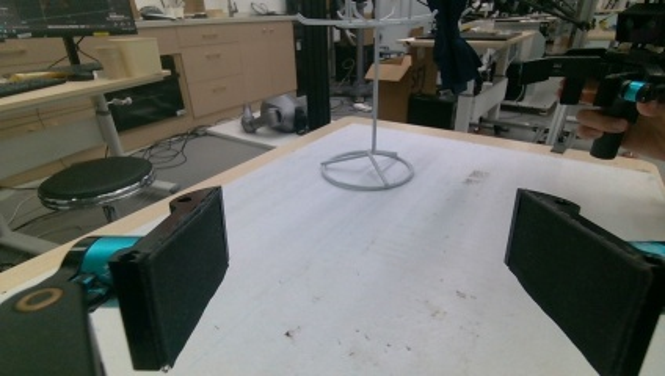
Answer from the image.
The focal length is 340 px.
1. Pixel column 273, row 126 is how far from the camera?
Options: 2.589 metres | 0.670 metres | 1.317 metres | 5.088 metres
2.589 metres
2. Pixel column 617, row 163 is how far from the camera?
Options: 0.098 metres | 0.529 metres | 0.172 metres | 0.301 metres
0.529 metres
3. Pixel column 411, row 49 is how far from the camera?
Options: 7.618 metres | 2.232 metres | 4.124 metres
2.232 metres
